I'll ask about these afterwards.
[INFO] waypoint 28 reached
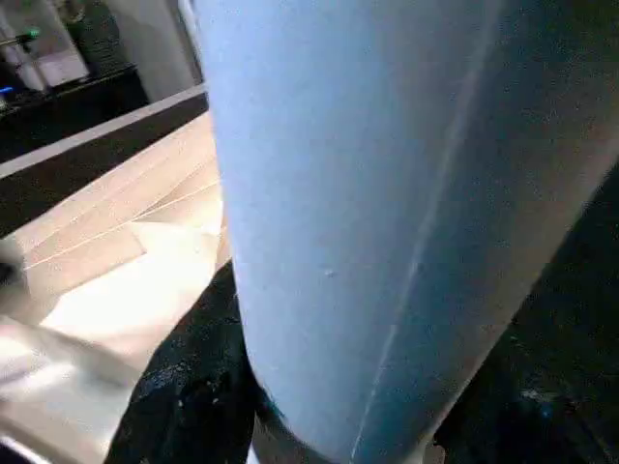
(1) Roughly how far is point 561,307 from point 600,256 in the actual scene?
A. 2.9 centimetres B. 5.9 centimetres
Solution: B
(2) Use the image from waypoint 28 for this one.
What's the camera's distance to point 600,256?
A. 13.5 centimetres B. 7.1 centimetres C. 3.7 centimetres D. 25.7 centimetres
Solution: D
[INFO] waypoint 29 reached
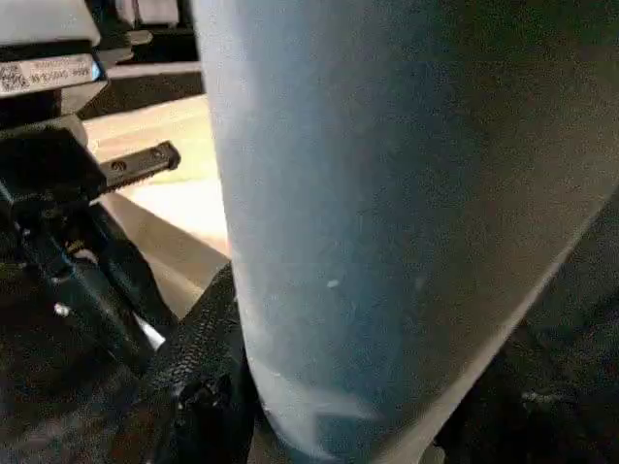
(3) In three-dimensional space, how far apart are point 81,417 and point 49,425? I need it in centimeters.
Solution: 1.2 centimetres
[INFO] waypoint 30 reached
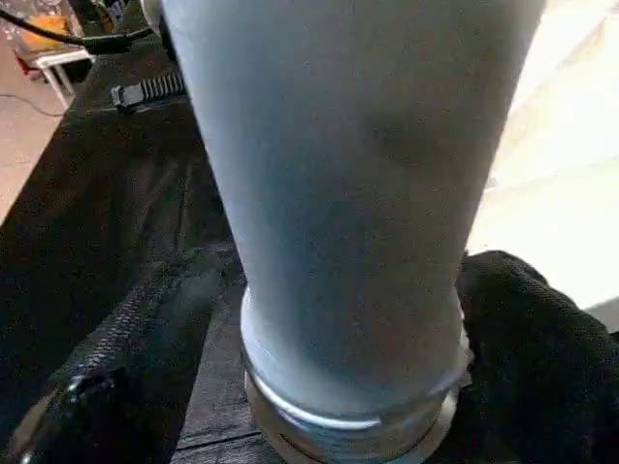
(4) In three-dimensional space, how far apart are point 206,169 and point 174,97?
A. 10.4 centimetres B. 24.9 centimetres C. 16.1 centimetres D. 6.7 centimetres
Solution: A
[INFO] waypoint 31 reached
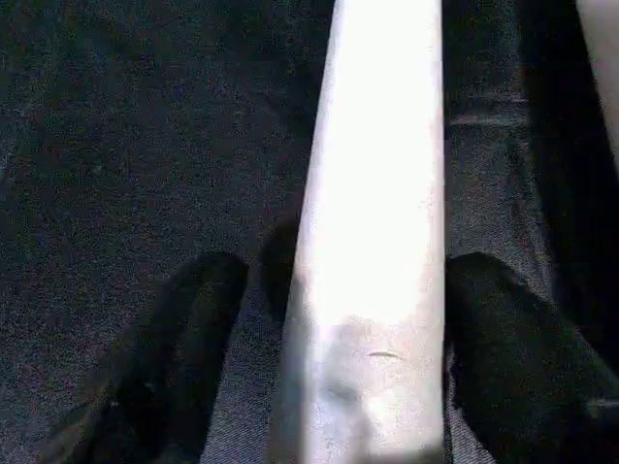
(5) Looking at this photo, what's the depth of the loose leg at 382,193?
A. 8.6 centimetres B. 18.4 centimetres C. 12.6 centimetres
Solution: A
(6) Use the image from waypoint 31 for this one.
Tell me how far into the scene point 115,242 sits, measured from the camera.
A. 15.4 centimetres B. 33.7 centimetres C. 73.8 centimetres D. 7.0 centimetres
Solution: A
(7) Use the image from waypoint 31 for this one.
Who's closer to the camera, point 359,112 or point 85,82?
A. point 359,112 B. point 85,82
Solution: A
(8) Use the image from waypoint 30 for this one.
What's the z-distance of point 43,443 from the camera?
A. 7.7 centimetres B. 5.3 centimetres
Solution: B
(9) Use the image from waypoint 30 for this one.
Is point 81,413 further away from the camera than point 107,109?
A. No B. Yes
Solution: A
